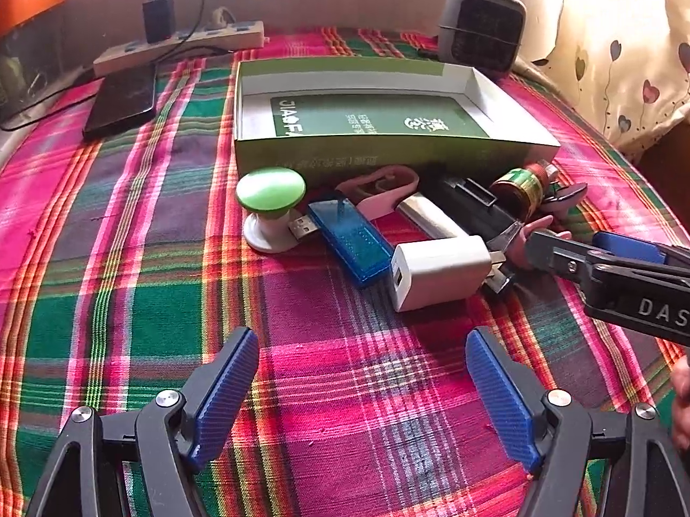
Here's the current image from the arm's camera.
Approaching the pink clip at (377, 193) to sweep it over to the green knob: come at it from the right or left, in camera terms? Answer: right
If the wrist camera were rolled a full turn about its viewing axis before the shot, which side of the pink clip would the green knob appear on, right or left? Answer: left
